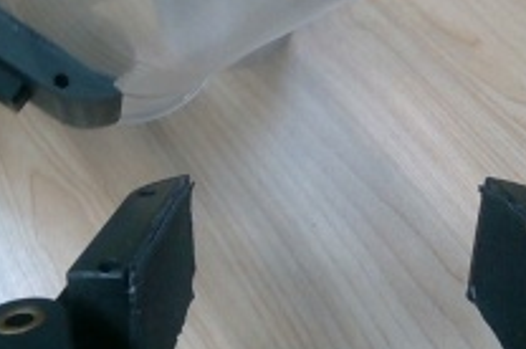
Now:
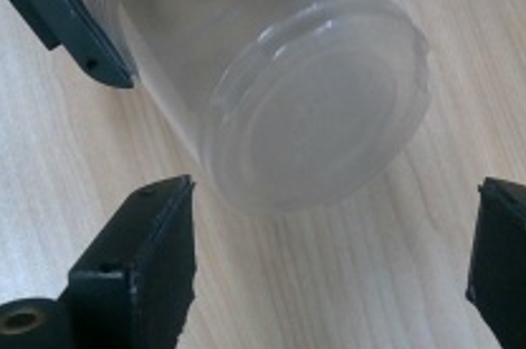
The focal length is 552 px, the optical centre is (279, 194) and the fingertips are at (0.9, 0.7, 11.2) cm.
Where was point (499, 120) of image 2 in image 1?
[481, 157]
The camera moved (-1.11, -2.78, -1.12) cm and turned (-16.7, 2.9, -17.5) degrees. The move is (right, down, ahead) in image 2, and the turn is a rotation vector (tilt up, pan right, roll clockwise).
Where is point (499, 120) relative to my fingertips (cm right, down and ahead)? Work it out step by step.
Same point in image 1: (481, 157)
Lens distortion: small
With the camera's turn undone = (481, 157) rotated by (16.7, -2.9, 17.5) degrees = (485, 55)
Shift in y = 55 − 120 = -65 px
Pixels from centre = 55 − 194 = -139 px
Depth = (focal length × move down − pixels from centre × move ahead) ÷ shift = (552 × (-2.78) − (-139) × (-1.12)) ÷ (-65) = (-1534.56 − 155.68) ÷ (-65) = -1690.24 ÷ (-65) = 26.0 cm
Right of the camera = (x − centre x) × depth ÷ focal length = (499 − 279) × 26.0 ÷ 552 = 10.4 cm
Down from the camera = (y − centre y) × depth ÷ focal length = (120 − 194) × 26.0 ÷ 552 = -3.5 cm
Offset = (right, down, depth) − fingertips = (10.4, -3.5, 26.0) − (0.9, 0.7, 11.2) = (9.5, -4.2, 14.8) cm
If I closed now, would that point be between the fingertips? no
